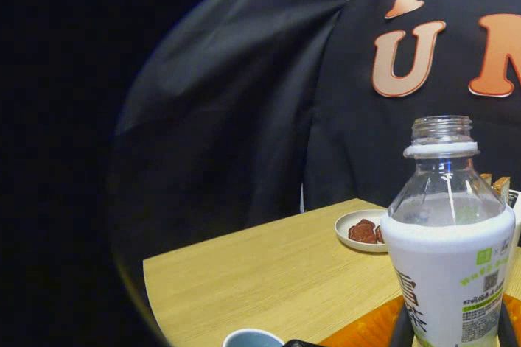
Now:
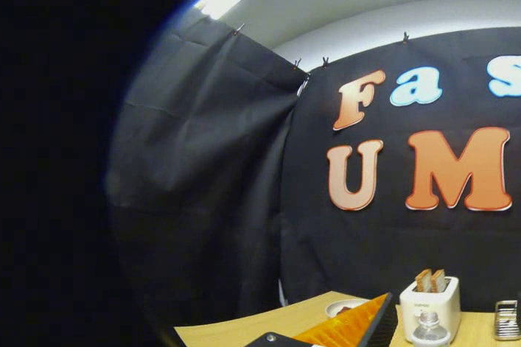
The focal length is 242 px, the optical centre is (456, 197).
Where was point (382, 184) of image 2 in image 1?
[439, 69]
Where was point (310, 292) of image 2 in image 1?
[333, 199]
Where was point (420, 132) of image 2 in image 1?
[495, 15]
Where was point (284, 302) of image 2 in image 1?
[302, 209]
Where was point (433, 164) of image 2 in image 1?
[511, 46]
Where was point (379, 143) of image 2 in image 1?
[441, 24]
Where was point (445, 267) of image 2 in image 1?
[512, 176]
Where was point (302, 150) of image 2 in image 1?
[346, 44]
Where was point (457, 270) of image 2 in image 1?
out of view
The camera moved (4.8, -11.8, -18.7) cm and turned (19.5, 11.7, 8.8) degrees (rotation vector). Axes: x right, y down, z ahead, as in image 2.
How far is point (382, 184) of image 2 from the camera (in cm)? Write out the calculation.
In image 1: (439, 69)
Lens distortion: too large to triangulate
Estimated depth ≈ 82.5 cm
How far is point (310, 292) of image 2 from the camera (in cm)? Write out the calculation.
In image 1: (333, 199)
Lens distortion: too large to triangulate
Estimated depth ≈ 87.0 cm
